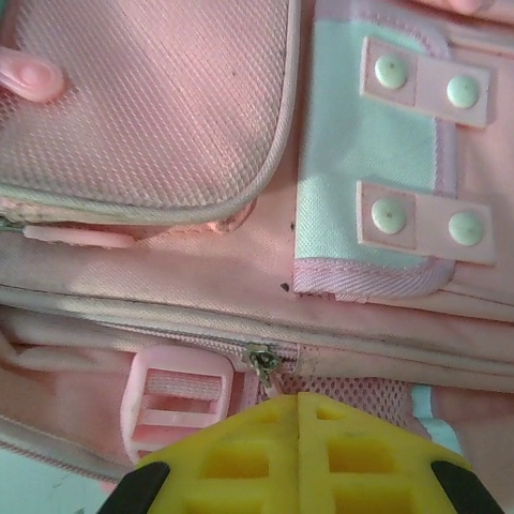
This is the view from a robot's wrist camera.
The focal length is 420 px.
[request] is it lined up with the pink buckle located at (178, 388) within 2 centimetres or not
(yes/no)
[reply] no
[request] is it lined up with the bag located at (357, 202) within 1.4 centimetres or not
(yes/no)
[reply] no
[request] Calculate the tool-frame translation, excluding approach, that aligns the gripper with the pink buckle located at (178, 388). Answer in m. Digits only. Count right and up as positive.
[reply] (-0.04, -0.02)
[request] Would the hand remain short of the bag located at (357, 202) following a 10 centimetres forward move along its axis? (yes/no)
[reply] no
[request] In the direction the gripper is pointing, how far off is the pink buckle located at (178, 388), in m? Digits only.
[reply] 0.03
